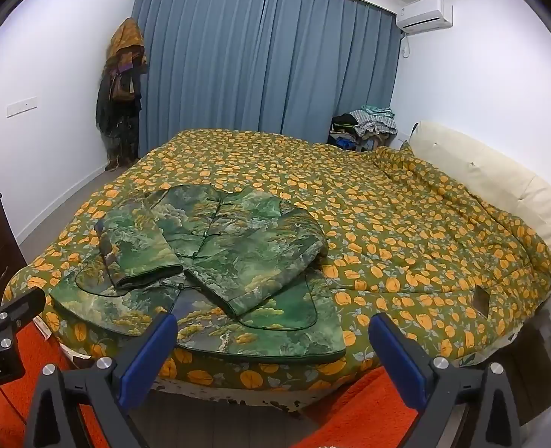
1. depth of the spot at pixel x=101, y=200
(A) 0.3 m
(B) 0.6 m
B
2. How far is the spot at pixel x=318, y=89 from me, looking through this camera?
(A) 2.2 m
(B) 1.2 m
(C) 0.6 m
(D) 0.3 m
A
3. How far into the scene is the spot at pixel x=343, y=132, counting from the camera?
(A) 2.4 m
(B) 3.6 m
A
4. is the spot at pixel x=110, y=408 more distant from the lens than the spot at pixel x=396, y=129
(A) No
(B) Yes
A
5. Compared with the spot at pixel x=121, y=131, is the spot at pixel x=351, y=367 closer to the camera?
(A) No
(B) Yes
B
6. Using depth, how far is the spot at pixel x=318, y=89 from the spot at pixel x=121, y=131?
(A) 3.6 m
(B) 2.1 m
B
